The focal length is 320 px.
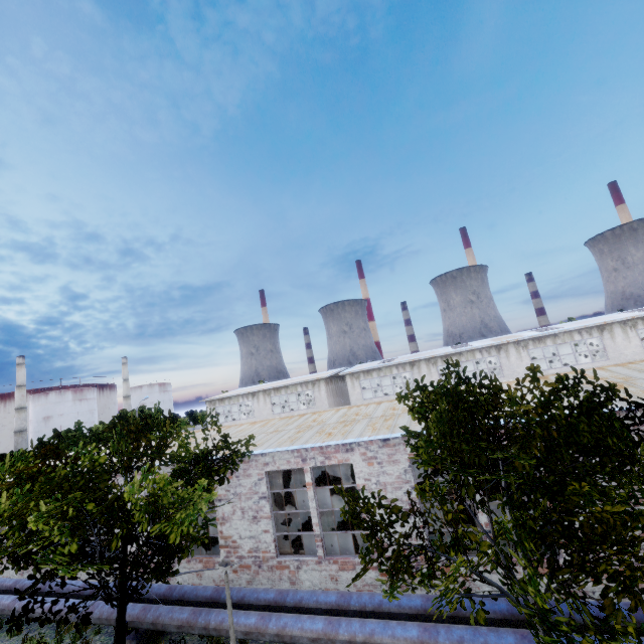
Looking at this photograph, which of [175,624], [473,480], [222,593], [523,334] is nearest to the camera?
[473,480]

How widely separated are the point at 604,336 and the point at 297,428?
28.1 meters

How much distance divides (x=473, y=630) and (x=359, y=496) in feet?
15.2

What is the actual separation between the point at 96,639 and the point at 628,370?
21898 mm

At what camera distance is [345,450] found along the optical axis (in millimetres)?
11758

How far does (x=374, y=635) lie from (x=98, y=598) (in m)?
6.74

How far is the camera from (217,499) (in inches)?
529

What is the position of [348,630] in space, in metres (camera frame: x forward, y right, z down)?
(7.94, 0.66, 7.60)

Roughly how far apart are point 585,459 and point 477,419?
7.24 feet

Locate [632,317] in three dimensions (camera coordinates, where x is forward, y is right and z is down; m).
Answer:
(26.50, 25.55, -0.37)

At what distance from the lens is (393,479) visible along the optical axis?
36.3ft

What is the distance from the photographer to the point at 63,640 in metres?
11.5

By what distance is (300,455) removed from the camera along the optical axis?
1236 centimetres

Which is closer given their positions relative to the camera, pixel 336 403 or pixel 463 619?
pixel 463 619

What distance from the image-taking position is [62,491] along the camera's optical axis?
7.33 meters

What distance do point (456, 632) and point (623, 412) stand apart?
729 centimetres

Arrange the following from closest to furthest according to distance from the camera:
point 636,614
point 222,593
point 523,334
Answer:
point 636,614
point 222,593
point 523,334

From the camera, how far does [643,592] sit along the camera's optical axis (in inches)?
127

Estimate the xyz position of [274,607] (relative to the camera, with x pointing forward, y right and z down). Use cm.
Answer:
(964, -143, 854)

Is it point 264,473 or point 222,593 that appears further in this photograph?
point 264,473

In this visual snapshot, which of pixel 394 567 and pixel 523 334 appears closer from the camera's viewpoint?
pixel 394 567

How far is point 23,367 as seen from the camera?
70.9m

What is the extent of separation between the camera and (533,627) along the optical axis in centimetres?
431
